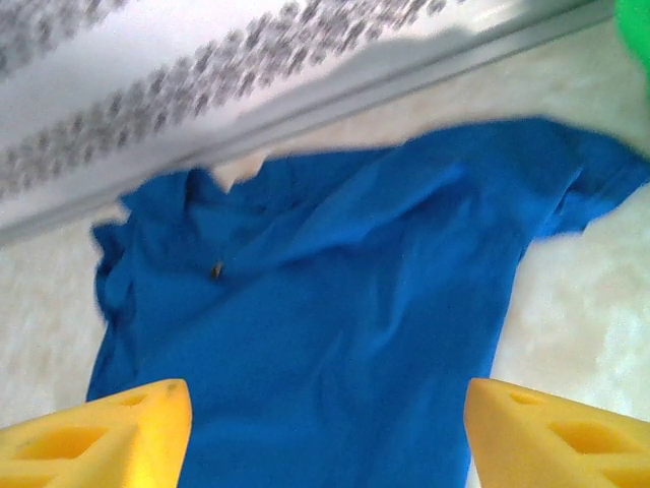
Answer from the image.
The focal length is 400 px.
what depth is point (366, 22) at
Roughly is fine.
about 36cm
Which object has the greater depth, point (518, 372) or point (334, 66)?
point (334, 66)
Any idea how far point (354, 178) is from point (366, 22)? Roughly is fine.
about 15cm
